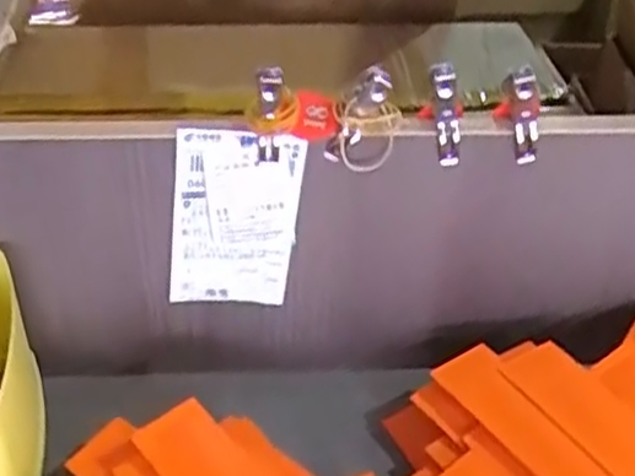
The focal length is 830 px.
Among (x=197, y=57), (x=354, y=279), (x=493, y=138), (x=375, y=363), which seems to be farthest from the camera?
(x=197, y=57)

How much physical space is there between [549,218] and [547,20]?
1660 millimetres

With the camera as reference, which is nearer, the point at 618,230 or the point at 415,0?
the point at 618,230

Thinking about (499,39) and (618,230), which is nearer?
(618,230)

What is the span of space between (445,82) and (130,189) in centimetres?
19.2

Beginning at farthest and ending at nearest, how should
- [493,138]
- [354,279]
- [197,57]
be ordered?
1. [197,57]
2. [354,279]
3. [493,138]

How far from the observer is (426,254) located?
1.776 ft

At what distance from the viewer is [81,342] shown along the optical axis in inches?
22.98

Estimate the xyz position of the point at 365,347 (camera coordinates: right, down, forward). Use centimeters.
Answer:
(3.4, 7.9, 59.4)

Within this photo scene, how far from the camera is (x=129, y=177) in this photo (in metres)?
0.483

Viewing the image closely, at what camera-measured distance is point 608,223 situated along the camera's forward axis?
1.740ft

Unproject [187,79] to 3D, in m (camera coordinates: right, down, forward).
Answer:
(-0.137, -0.167, 0.864)

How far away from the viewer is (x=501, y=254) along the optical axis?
0.544 meters

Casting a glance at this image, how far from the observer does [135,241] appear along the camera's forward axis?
1.676ft

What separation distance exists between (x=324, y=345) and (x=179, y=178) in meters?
0.175

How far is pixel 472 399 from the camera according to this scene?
0.520 meters

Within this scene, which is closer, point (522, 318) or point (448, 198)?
point (448, 198)

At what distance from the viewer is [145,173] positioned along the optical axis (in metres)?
0.485

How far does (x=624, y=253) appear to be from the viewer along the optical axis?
1.796 ft

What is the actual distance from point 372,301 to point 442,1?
20.03 inches

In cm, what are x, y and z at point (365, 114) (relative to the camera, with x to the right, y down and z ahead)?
(2.7, -7.0, 47.0)

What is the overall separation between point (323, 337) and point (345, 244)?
8.8cm

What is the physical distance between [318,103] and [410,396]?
8.13 inches
